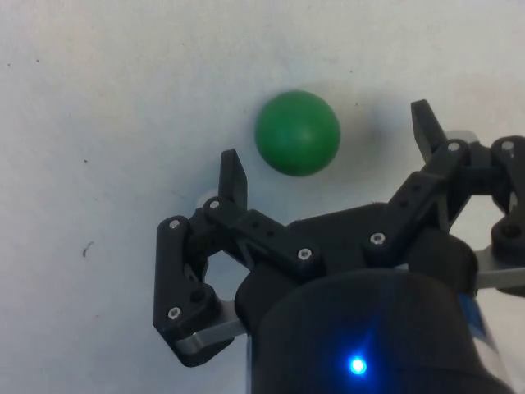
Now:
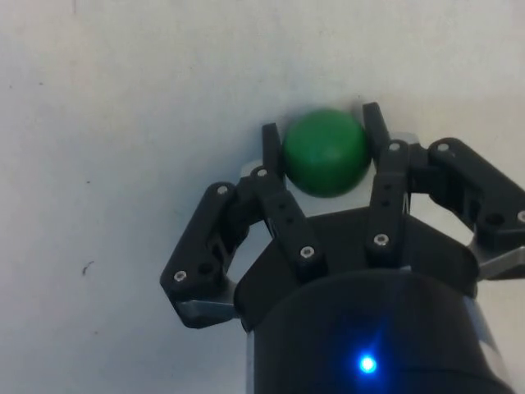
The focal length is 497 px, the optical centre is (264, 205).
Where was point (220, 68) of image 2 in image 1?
[212, 45]
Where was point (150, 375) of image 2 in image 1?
[152, 362]
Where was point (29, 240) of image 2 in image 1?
[29, 222]
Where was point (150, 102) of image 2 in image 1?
[144, 80]
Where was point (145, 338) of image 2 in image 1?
[146, 324]
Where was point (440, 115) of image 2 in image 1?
[433, 92]
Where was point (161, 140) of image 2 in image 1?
[156, 119]
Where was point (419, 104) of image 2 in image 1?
[412, 81]
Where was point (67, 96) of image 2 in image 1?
[63, 74]
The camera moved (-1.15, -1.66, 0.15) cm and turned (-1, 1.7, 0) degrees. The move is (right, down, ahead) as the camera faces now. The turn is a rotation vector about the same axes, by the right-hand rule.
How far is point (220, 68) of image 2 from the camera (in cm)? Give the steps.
Same point in image 1: (212, 45)
Lens distortion: small
Without the rotation = (212, 45) rotated by (1, -1.7, 0) degrees = (197, 35)
Shift in y = 35 - 68 = -33 px
Pixels from centre = 35 - 205 = -170 px
Depth = (focal length · move down - pixels from centre · move ahead) / shift = (497 · (-1.66) - (-170) · 0.15) / (-33) = (-825.02 - (-25.5)) / (-33) = -799.52 / (-33) = 24.2 cm
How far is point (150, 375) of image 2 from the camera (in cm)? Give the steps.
Same point in image 1: (152, 362)
Lens distortion: small
Without the rotation = (152, 362) rotated by (1, -1.7, 0) degrees = (137, 354)
Shift in y = 354 - 375 = -21 px
Pixels from centre = 354 - 205 = 149 px
Depth = (focal length · move down - pixels from centre · move ahead) / shift = (497 · (-1.66) - 149 · 0.15) / (-21) = (-825.02 - 22.35) / (-21) = -847.37 / (-21) = 40.4 cm
